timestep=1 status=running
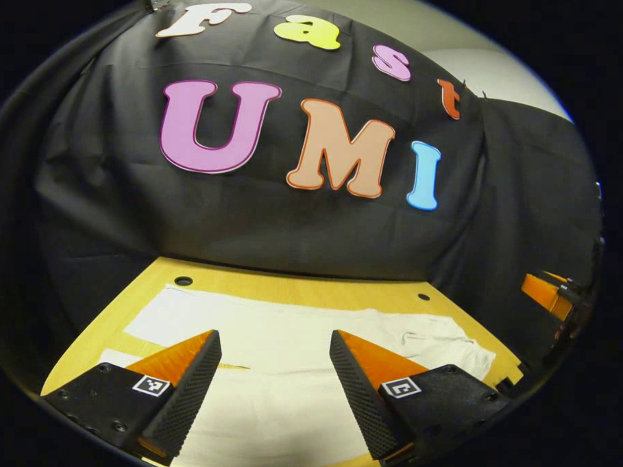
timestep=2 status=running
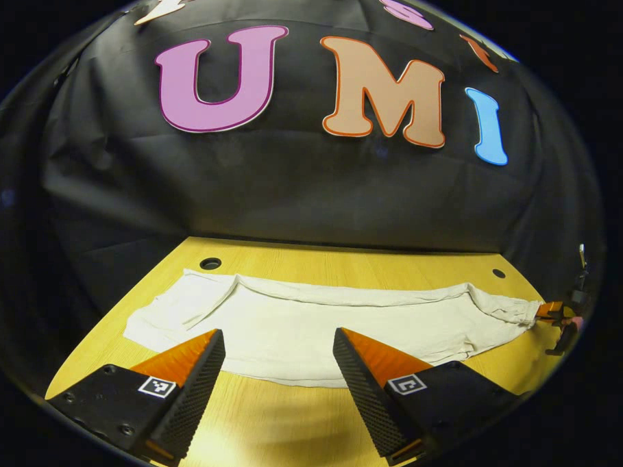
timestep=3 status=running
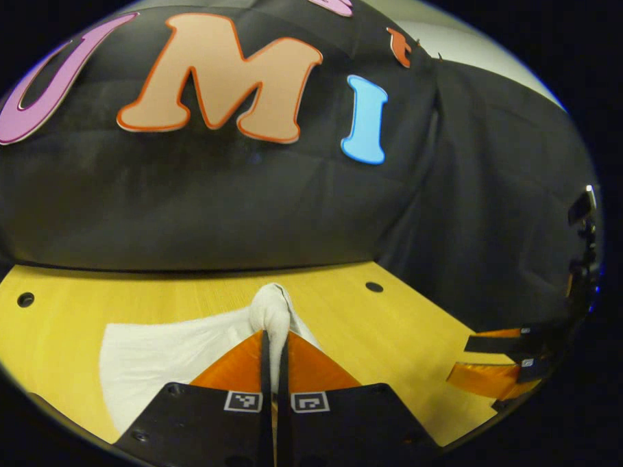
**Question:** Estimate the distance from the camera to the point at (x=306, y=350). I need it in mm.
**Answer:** 112 mm

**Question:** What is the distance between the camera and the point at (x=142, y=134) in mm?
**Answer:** 223 mm

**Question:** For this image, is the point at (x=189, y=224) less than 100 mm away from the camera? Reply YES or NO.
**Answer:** NO

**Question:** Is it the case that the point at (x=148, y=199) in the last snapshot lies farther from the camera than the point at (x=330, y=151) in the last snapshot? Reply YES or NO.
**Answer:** NO

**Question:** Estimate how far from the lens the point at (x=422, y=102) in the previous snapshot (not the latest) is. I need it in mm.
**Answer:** 370 mm

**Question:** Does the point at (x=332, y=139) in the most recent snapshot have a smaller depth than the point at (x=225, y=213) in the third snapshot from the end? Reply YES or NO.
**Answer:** YES

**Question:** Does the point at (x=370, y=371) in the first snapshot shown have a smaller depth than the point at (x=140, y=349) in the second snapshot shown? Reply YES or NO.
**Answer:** YES

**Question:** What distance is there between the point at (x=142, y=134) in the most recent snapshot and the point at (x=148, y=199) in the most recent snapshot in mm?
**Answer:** 126 mm

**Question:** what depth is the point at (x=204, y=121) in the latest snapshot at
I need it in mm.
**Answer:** 268 mm

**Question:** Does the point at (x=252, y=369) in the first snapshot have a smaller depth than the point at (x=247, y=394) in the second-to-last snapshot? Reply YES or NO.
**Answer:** NO

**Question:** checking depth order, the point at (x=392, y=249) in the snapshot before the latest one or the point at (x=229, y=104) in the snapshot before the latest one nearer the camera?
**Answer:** The point at (x=229, y=104) in the snapshot before the latest one

